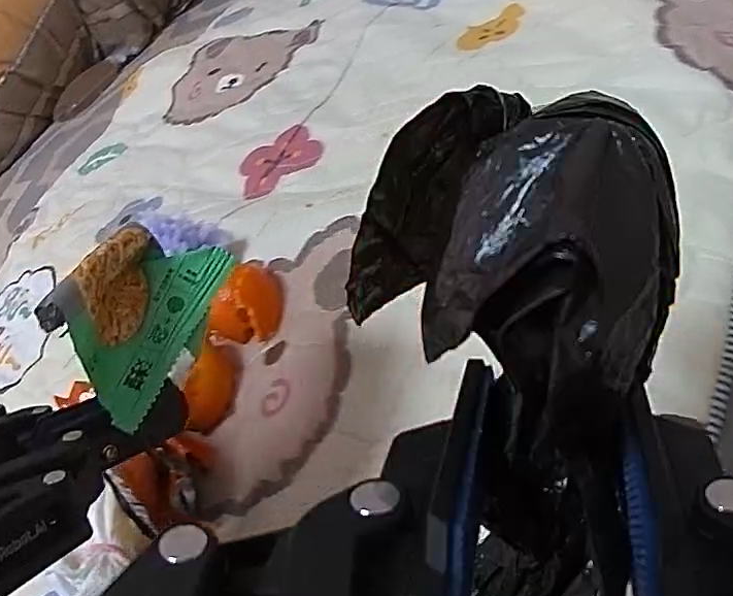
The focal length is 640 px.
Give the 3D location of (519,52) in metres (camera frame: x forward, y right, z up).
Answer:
(0.439, 0.109, 0.184)

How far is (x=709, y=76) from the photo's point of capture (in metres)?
0.33

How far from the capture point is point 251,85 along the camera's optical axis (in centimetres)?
66.5

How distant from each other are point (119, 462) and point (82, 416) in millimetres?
19

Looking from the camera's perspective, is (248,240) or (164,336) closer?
(164,336)

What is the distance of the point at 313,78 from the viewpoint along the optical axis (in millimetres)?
590

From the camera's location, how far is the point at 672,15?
0.38 m

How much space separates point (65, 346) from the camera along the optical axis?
49.9 cm

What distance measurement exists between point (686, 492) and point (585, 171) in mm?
46

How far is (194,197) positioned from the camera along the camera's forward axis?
0.55m

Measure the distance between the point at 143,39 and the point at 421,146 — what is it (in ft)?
4.44

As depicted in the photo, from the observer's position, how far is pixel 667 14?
37.8cm

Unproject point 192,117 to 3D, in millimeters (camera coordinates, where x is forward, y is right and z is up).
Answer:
(690, -208, 196)

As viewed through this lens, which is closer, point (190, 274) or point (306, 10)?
point (190, 274)

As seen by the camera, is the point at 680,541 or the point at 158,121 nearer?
the point at 680,541

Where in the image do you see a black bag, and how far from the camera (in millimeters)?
(550, 247), 76 millimeters

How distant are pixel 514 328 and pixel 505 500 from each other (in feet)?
0.13

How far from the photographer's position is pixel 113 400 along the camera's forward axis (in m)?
0.20
